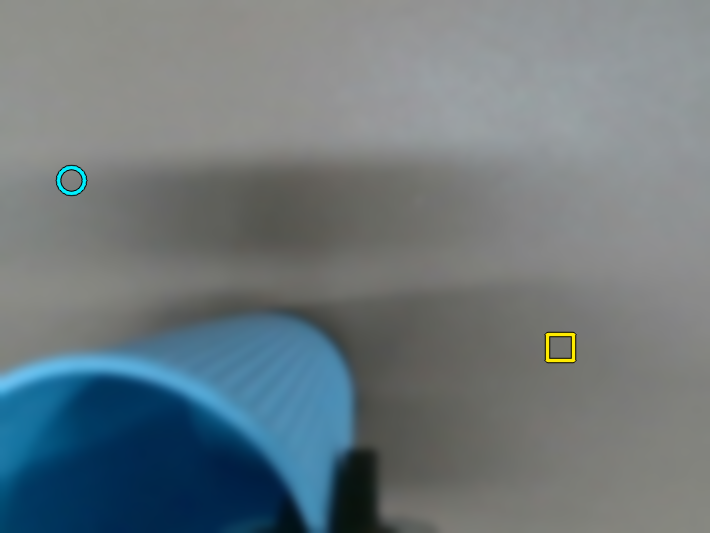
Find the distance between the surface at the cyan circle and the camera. 227 mm
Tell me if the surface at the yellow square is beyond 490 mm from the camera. no
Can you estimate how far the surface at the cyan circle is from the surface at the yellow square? 165 mm
